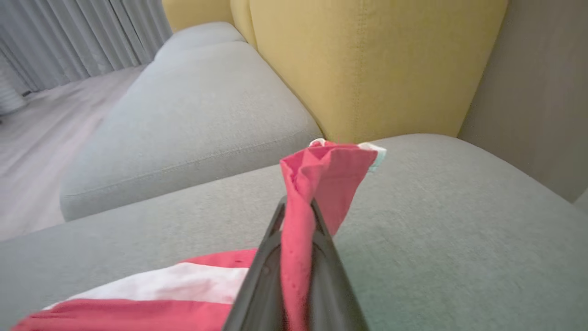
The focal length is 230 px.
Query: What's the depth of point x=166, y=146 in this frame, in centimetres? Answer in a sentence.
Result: Point x=166, y=146 lies at roughly 44.2 cm from the camera.
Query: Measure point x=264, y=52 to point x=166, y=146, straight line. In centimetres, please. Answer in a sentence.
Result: Going straight from point x=264, y=52 to point x=166, y=146 covers 79.5 cm.
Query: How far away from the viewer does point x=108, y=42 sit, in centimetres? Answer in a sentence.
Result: The distance from the camera to point x=108, y=42 is 257.6 cm.
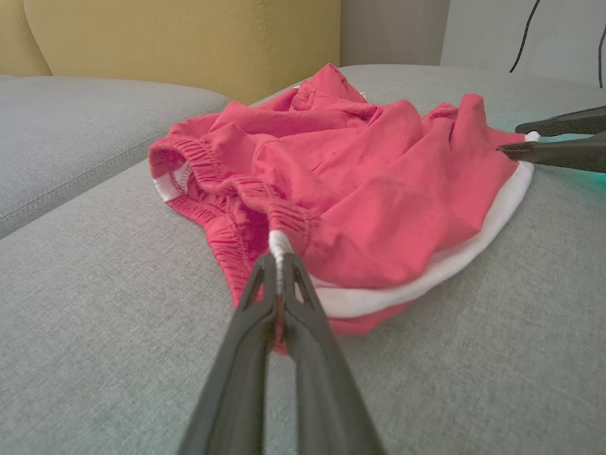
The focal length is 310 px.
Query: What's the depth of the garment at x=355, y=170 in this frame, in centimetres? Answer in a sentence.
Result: The garment at x=355, y=170 lies at roughly 22.5 cm from the camera.
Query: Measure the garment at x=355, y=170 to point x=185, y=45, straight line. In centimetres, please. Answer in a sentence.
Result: Going straight from the garment at x=355, y=170 to point x=185, y=45 covers 65.0 cm.
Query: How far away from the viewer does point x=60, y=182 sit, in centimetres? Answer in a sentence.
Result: The distance from the camera to point x=60, y=182 is 38.9 cm.
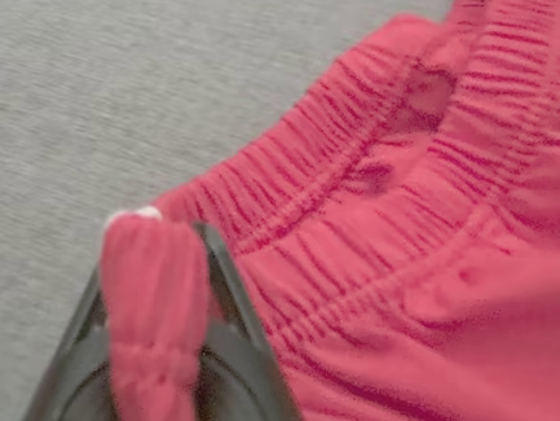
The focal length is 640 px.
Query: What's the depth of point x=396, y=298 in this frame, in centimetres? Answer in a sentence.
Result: Point x=396, y=298 lies at roughly 11.5 cm from the camera.
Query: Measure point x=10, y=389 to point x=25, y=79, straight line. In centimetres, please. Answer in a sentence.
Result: Going straight from point x=10, y=389 to point x=25, y=79 covers 8.7 cm.
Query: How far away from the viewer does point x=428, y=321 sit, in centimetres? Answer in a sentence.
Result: The distance from the camera to point x=428, y=321 is 11.1 cm.
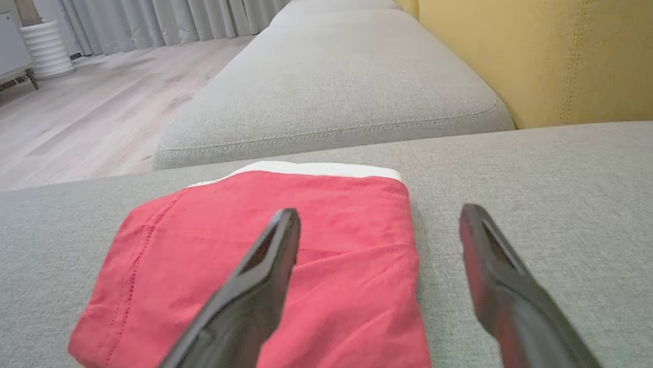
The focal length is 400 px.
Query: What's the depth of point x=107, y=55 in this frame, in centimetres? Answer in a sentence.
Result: Point x=107, y=55 lies at roughly 354.1 cm from the camera.
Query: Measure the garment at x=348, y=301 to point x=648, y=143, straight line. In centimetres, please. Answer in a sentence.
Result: Going straight from the garment at x=348, y=301 to point x=648, y=143 covers 33.5 cm.
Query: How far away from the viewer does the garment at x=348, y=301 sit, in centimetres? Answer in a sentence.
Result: The distance from the camera to the garment at x=348, y=301 is 17.7 cm.
